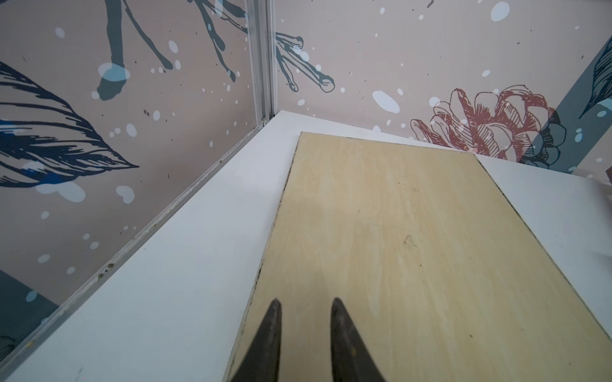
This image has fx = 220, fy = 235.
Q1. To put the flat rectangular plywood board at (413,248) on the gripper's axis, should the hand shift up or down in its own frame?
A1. Shift down.

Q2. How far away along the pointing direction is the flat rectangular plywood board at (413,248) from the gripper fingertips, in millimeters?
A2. About 114 mm, forward only.

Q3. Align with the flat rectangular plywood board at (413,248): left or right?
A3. Confirmed: right.

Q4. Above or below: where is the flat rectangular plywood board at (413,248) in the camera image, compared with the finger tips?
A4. The flat rectangular plywood board at (413,248) appears above the finger tips in the camera image.

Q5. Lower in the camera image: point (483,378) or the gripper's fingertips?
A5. In the camera image, point (483,378) appears lower than the gripper's fingertips.

